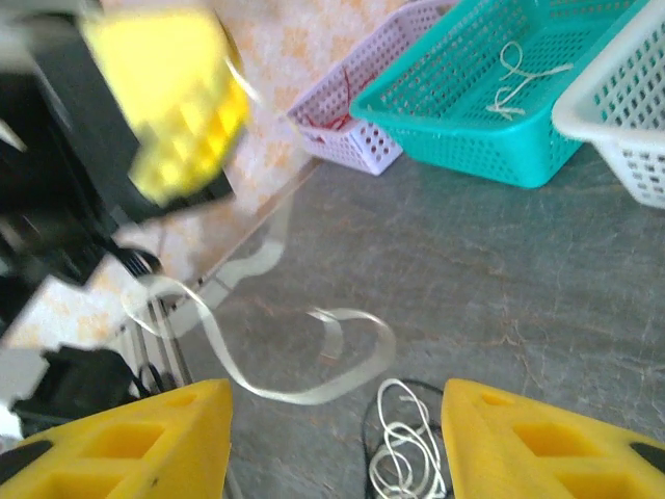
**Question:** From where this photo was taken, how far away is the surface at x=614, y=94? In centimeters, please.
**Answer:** roughly 30.3 centimeters

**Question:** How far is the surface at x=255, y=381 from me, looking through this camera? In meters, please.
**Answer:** roughly 0.430 meters

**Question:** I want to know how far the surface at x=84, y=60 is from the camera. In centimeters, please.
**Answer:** roughly 12.0 centimeters

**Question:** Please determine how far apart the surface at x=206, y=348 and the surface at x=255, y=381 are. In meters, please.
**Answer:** roughly 0.118 meters

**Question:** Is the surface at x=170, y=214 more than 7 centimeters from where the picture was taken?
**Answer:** yes

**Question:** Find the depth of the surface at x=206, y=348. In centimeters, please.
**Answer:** roughly 51.7 centimeters

